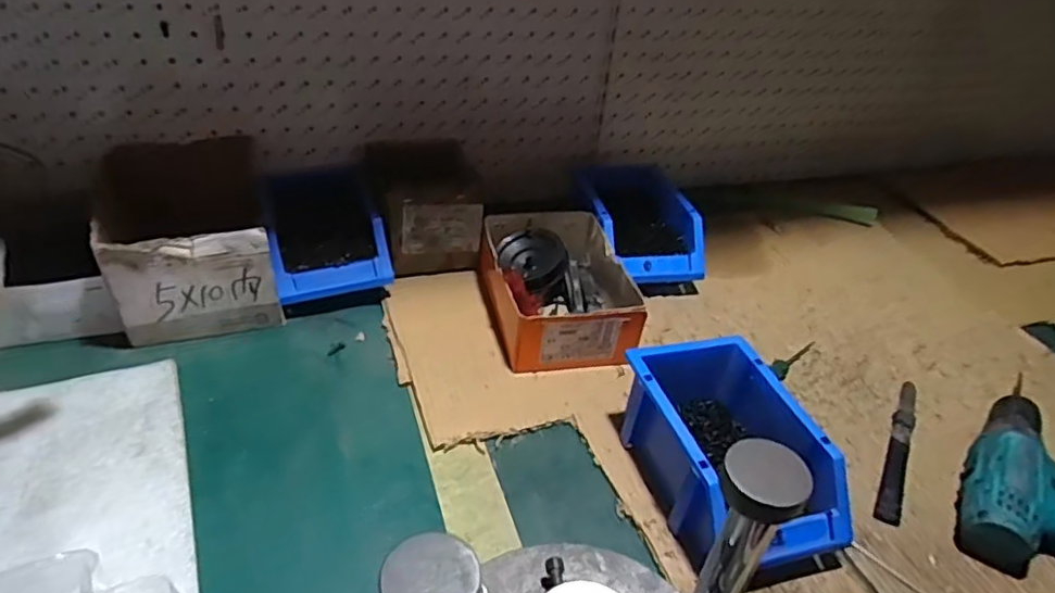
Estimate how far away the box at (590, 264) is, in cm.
68.1
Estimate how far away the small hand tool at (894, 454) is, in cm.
59.7
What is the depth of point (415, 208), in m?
0.704
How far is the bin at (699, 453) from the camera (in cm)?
52.2
